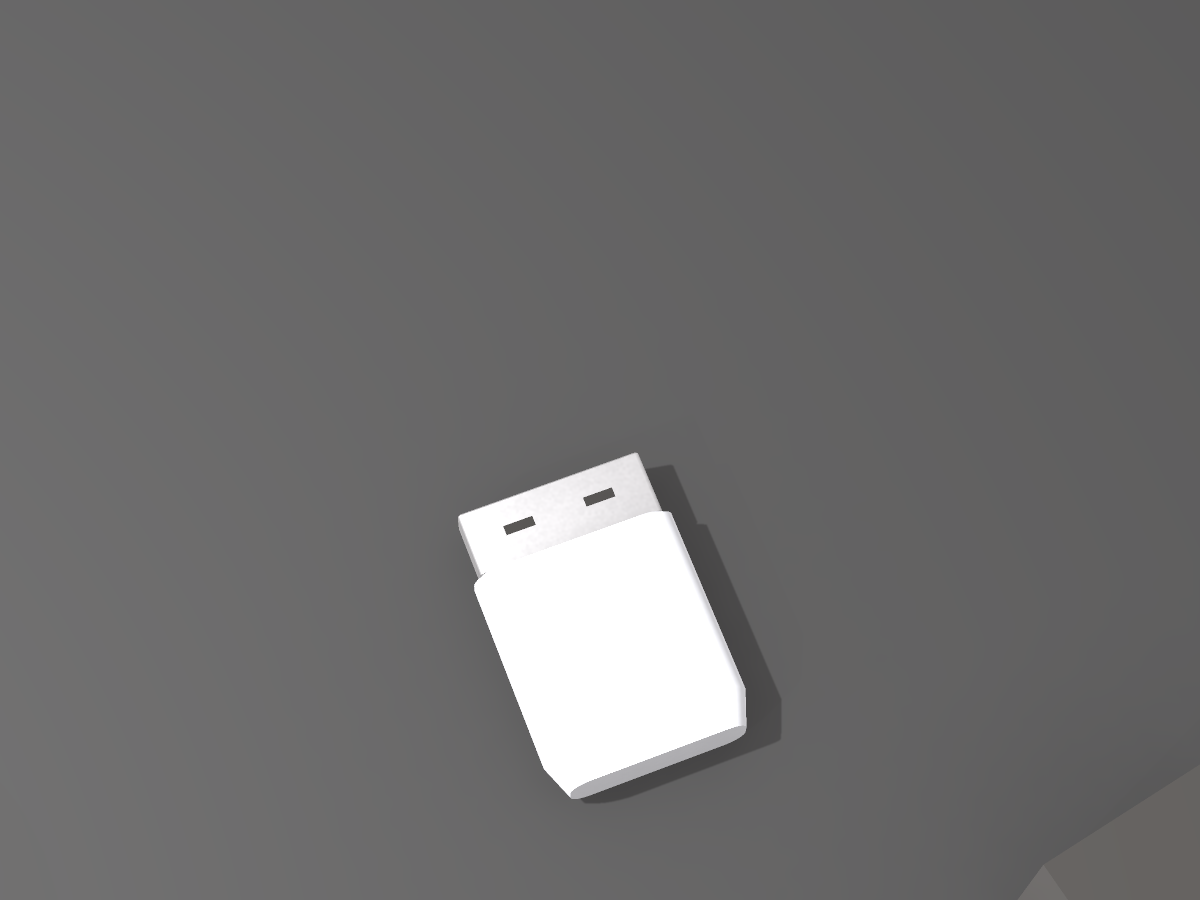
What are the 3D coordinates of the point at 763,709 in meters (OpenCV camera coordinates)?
(0.027, 0.043, 0.431)

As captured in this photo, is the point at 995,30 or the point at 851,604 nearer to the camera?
the point at 851,604

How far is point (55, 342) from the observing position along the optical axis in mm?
455

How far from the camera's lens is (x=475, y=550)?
43.2 centimetres

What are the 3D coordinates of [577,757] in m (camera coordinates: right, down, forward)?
(-0.004, 0.049, 0.417)

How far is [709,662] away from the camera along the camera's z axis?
1.388 ft

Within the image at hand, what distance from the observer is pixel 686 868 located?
0.421 metres

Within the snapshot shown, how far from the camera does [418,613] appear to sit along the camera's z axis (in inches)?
17.20

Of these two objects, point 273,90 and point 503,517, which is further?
point 273,90

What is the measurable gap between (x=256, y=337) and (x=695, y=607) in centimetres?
9.2

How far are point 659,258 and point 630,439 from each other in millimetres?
35

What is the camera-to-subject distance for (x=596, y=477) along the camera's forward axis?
0.437 m

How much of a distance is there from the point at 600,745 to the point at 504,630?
2.5 centimetres

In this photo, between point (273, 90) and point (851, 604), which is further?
point (273, 90)

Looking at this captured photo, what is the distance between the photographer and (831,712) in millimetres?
431

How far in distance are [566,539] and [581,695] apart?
27 millimetres

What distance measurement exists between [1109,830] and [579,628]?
0.306 feet

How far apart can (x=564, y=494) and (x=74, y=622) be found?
0.084 meters

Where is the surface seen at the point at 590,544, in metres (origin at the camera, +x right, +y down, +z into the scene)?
(-0.002, 0.015, 0.430)

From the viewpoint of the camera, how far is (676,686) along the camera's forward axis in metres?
0.422

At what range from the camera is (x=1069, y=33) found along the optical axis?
0.480m
